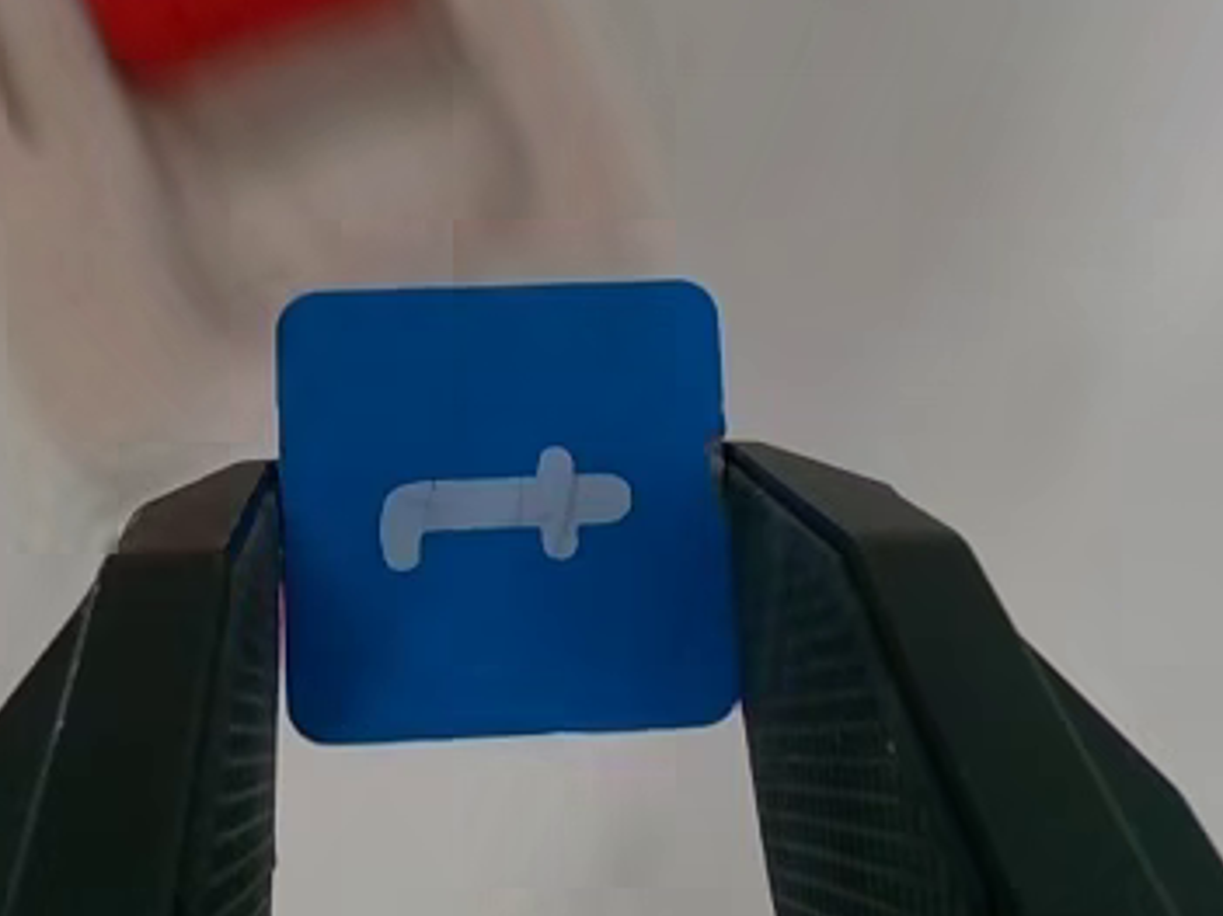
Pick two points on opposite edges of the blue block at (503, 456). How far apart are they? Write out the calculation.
Physical size ≈ 3.1 cm
Endpoints: (498, 291), (514, 733)
Apparent size = √((514 - 498)² + (733 - 291)²) = 442 px
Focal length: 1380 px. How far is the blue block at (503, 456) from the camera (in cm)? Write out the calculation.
Depth = focal length × physical size / apparent size = 1380 × 3.1 / 442 = 9.7 cm
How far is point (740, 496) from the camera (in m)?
0.09
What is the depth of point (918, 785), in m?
0.06
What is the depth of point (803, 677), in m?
0.08
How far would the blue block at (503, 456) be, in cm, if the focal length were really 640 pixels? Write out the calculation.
Depth = focal length × physical size / apparent size = 640 × 3.1 / 442 = 4.5 cm
